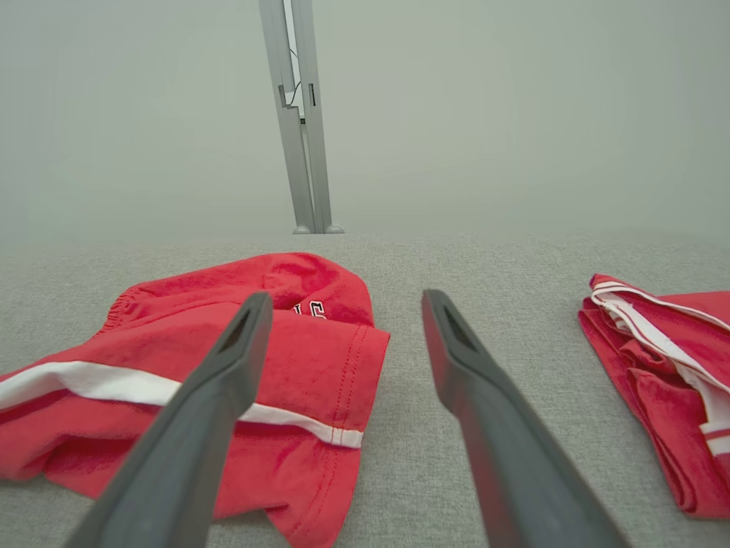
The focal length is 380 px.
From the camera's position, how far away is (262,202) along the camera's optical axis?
0.742m

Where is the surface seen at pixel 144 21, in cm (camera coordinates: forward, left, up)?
(57.5, 36.5, 41.9)

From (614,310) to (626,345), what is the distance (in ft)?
0.077

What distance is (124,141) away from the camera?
0.688 m

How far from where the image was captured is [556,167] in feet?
2.223

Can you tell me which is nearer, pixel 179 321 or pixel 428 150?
pixel 179 321

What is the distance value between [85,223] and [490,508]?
997 mm

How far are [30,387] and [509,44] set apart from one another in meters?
0.696

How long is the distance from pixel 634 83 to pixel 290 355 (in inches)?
27.46

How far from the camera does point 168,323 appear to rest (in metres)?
0.199

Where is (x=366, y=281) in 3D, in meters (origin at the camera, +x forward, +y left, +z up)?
(0.348, -0.001, -0.006)

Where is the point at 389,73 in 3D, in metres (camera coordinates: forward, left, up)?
(0.608, -0.039, 0.325)

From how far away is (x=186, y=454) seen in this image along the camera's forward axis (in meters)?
0.060

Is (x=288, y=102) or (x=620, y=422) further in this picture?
(x=288, y=102)

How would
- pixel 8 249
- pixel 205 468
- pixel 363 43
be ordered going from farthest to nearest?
pixel 363 43, pixel 8 249, pixel 205 468

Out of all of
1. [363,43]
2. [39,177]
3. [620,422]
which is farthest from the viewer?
[39,177]

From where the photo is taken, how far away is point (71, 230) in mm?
808

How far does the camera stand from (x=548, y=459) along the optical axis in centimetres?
6.5

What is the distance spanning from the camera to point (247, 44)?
0.592 m

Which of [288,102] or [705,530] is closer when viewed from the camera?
[705,530]

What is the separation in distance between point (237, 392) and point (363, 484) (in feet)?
0.480

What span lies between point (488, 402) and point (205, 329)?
16.4cm

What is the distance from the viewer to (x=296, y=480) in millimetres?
182
